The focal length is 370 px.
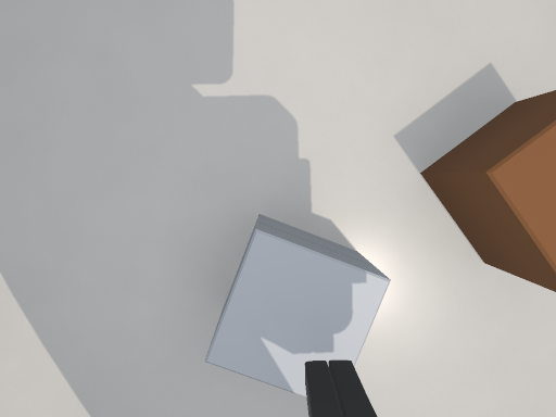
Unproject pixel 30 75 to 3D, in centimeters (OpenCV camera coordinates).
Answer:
(-10.2, -5.5, 15.1)

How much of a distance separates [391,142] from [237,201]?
2.79 inches

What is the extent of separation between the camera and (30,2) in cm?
14.9

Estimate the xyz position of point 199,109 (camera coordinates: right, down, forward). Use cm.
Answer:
(-3.3, -4.2, 15.4)

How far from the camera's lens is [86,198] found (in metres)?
0.156

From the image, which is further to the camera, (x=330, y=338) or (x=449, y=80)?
(x=449, y=80)

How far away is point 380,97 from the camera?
15.6 centimetres

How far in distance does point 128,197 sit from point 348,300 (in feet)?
0.332

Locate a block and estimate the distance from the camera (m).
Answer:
(294, 306), 0.116 m

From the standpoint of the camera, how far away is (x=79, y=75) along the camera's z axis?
0.152 meters

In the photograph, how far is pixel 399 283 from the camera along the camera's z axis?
16.3cm

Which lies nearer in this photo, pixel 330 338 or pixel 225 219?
pixel 330 338

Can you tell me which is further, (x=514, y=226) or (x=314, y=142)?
(x=314, y=142)

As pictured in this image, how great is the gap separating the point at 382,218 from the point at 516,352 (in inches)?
3.47

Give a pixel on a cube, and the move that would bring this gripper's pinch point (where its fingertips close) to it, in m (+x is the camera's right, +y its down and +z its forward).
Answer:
[506, 189], offset (0.054, -0.053, 0.003)

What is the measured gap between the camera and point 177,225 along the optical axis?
0.158 meters

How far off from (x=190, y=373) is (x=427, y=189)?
0.133 metres

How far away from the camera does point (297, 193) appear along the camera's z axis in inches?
6.23

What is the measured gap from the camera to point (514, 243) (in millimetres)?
125
